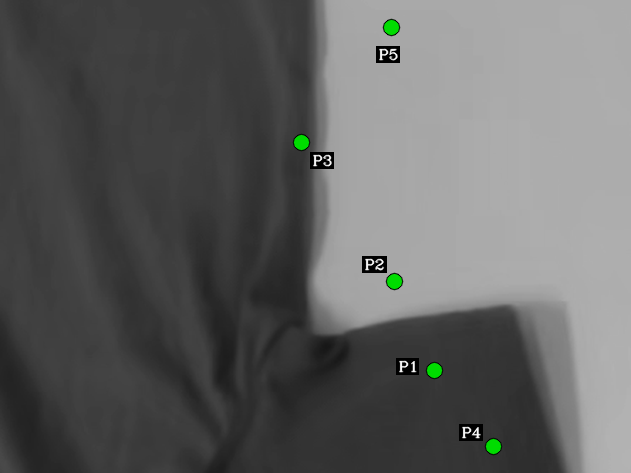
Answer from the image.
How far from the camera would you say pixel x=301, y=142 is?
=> About 30.9 centimetres.
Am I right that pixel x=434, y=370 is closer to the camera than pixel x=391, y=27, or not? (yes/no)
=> Yes.
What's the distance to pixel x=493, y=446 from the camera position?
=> About 22.9 centimetres.
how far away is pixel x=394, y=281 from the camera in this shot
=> About 26.7 centimetres.
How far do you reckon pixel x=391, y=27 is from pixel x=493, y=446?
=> About 15.7 centimetres.
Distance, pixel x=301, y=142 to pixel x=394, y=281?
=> About 7.0 centimetres.
